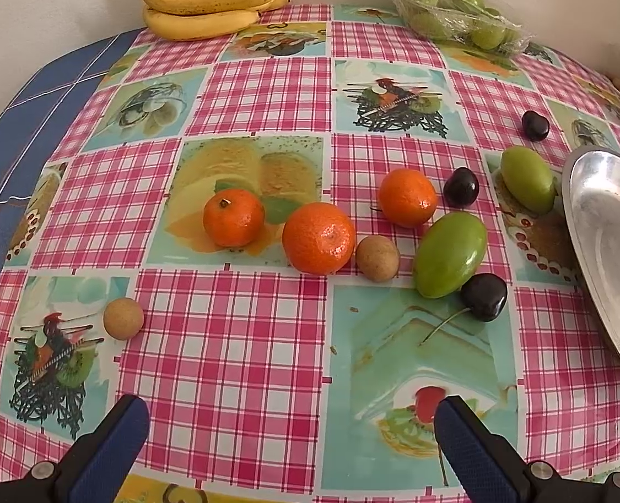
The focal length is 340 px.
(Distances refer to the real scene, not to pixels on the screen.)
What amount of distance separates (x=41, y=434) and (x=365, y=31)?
20.41 inches

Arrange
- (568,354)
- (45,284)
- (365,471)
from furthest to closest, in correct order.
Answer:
(45,284), (568,354), (365,471)

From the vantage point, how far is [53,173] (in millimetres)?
264

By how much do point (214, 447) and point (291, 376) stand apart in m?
0.06

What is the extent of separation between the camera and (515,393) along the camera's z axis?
0.519 feet

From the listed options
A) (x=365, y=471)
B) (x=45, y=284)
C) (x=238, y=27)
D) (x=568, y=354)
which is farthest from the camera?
(x=238, y=27)

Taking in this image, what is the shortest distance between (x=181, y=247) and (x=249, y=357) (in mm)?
88

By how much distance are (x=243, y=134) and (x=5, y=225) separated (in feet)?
0.86

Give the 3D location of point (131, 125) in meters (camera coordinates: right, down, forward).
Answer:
(-0.170, -0.130, 0.284)

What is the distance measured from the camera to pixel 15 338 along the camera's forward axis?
0.18m

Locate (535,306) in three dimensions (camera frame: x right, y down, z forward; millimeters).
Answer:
(149, 30, 185)

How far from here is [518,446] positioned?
0.14 m

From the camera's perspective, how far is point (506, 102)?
28.9 cm

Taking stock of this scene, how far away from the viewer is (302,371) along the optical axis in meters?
0.17

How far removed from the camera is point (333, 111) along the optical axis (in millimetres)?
272

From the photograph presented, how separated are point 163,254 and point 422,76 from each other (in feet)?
0.97

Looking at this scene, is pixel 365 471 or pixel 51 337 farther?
pixel 51 337

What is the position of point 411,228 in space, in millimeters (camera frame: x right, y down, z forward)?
(66, -16, 214)

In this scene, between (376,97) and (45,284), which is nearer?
(45,284)

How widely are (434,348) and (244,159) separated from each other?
0.608ft

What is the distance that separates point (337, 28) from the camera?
364mm

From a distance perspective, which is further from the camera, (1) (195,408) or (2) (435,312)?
(2) (435,312)

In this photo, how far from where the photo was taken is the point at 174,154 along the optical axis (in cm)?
25.5
